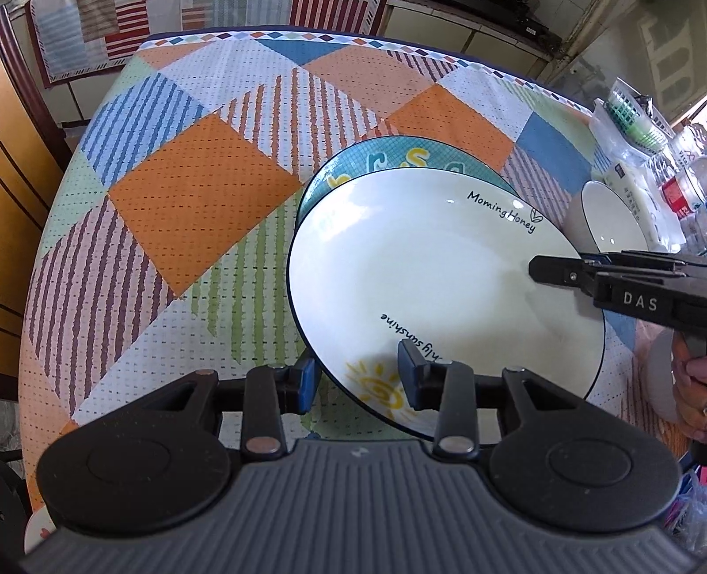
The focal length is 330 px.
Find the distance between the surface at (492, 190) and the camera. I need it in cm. Its depth is about 20.6cm.
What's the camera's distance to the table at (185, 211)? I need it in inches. The depth is 8.5in.
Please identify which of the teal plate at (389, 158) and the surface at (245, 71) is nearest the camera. It's the teal plate at (389, 158).
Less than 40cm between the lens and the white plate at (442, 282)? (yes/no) yes
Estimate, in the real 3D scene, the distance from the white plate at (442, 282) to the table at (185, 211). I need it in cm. Estimated: 18.5cm.
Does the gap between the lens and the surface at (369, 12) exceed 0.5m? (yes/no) yes
